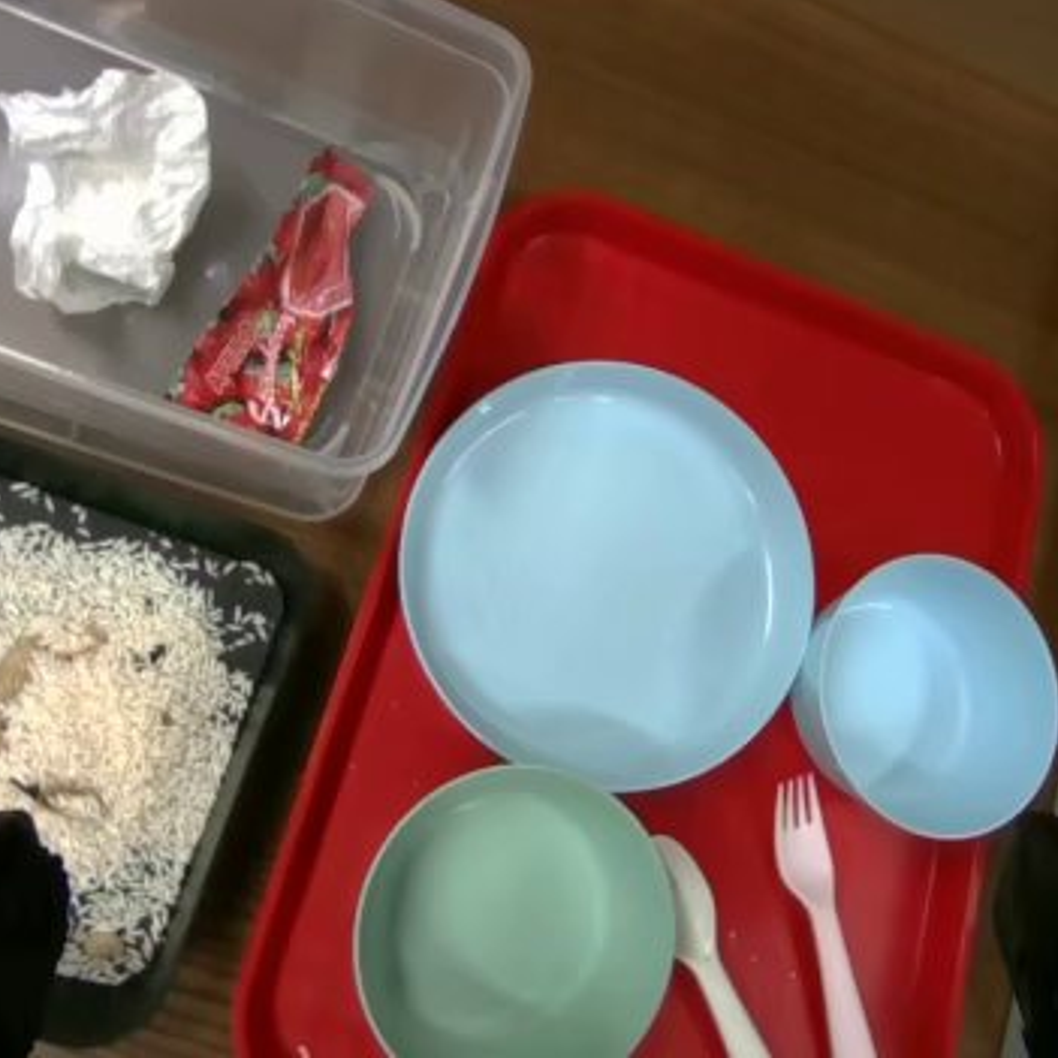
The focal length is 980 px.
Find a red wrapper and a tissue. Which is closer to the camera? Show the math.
Red wrapper: pixel (260, 369), depth: about 40.6 cm
Tissue: pixel (103, 140), depth: about 36.7 cm
Depths: 36.7 < 40.6
Closer to the camera: tissue
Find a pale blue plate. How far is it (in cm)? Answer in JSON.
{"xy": [607, 547], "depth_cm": 43.7}
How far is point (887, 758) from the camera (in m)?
0.449
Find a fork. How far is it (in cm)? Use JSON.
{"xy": [803, 818], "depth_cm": 42.9}
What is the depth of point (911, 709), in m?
0.457
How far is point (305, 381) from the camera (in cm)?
40.8
